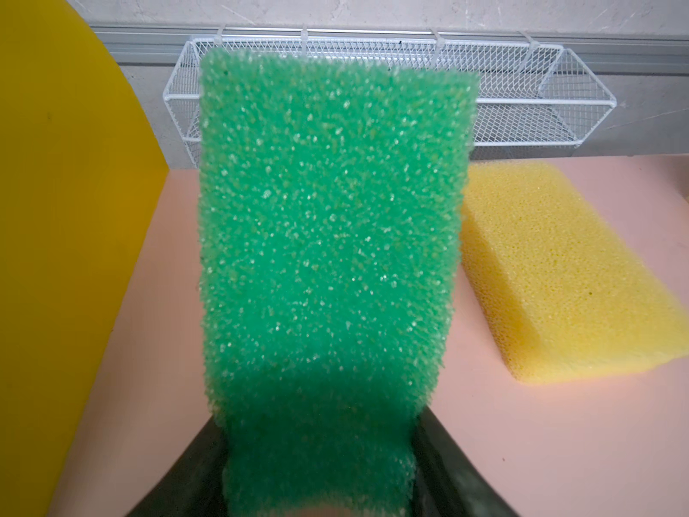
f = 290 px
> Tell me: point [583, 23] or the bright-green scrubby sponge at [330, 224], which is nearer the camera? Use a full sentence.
Measured from the camera, the closer of point [583, 23] and the bright-green scrubby sponge at [330, 224] is the bright-green scrubby sponge at [330, 224].
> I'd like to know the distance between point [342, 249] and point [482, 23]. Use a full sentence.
The distance from point [342, 249] to point [482, 23] is 0.424 meters.
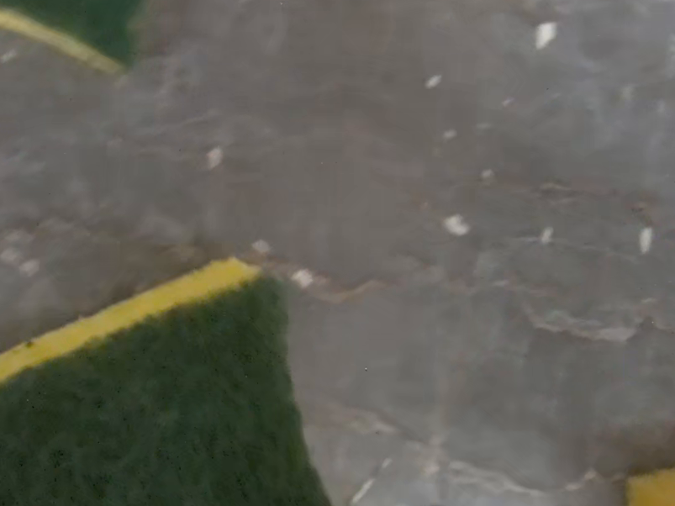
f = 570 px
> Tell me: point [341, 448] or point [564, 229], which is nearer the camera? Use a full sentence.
Measured from the camera, the closer of point [341, 448] and point [564, 229] is point [341, 448].
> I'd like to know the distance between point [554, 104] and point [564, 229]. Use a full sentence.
The distance from point [554, 104] to point [564, 229] is 0.029 meters.
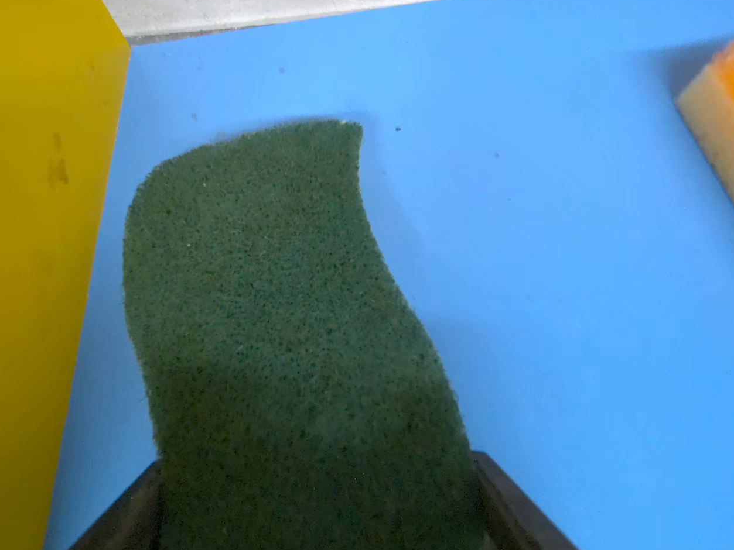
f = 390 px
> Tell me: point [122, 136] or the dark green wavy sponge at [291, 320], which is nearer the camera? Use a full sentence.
Measured from the camera, the closer of point [122, 136] and the dark green wavy sponge at [291, 320] is the dark green wavy sponge at [291, 320].
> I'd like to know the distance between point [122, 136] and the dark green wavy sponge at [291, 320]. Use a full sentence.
The distance from point [122, 136] to the dark green wavy sponge at [291, 320] is 0.105 meters.
